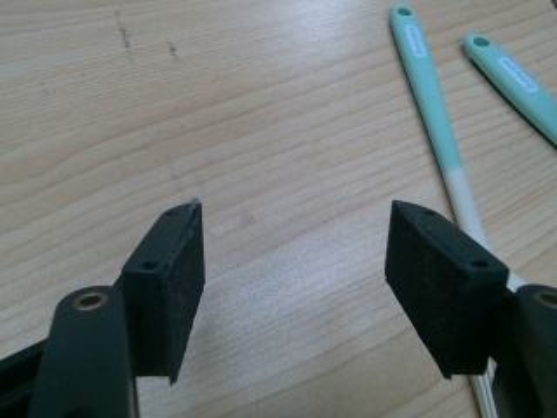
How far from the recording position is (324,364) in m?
0.13

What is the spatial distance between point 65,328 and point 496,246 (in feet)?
0.50

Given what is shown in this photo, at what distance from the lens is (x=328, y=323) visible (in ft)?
0.44

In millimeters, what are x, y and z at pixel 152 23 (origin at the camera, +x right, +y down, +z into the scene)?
(-67, -98, 196)

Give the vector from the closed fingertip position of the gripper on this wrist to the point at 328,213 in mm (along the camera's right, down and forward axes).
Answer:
(16, -6, 40)

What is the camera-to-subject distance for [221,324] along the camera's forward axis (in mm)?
131

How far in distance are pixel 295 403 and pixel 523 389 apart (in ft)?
0.25

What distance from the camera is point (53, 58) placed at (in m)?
0.18

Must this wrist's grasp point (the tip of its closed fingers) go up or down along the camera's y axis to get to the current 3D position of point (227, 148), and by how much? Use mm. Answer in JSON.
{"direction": "up", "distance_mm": 34}

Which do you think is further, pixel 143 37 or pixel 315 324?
pixel 143 37

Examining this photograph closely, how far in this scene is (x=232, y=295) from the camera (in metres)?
0.14

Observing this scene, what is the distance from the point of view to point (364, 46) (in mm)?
201

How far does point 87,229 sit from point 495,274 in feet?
0.44

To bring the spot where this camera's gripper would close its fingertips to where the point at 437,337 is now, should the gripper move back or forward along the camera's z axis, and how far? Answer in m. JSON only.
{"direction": "back", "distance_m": 0.034}

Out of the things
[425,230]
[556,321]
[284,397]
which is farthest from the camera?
[284,397]

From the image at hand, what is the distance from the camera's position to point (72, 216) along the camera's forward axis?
0.471 ft

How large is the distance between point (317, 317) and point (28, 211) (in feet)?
0.39

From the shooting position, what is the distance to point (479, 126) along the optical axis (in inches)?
7.17

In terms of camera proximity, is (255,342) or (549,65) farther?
(549,65)

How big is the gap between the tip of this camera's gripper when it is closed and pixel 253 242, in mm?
34

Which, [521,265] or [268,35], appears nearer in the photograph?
[521,265]

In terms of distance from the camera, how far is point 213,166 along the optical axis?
0.16 meters

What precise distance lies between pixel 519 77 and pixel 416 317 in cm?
15.6

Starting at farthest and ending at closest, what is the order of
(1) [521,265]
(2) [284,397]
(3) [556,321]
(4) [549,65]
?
(4) [549,65] > (1) [521,265] > (2) [284,397] > (3) [556,321]

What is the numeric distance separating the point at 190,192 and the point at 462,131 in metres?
0.13

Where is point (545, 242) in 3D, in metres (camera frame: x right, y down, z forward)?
(0.107, 0.014, 0.156)

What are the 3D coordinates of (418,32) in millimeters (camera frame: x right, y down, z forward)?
(72, -91, 198)
